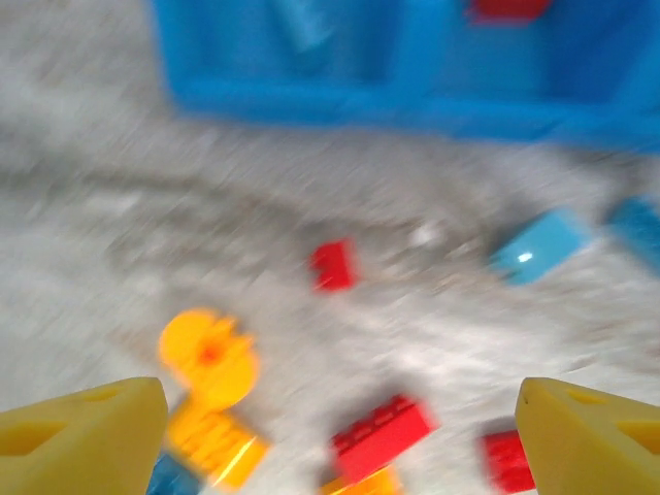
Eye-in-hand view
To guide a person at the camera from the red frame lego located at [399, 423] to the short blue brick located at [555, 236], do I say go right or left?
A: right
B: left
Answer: A: right
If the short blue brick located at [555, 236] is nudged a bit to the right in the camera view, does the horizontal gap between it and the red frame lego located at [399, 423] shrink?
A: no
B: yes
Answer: A: no
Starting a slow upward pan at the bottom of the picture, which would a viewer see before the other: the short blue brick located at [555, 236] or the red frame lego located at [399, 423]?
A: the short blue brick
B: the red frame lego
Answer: B: the red frame lego
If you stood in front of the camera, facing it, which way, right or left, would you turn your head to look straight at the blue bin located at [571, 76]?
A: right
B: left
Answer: B: left
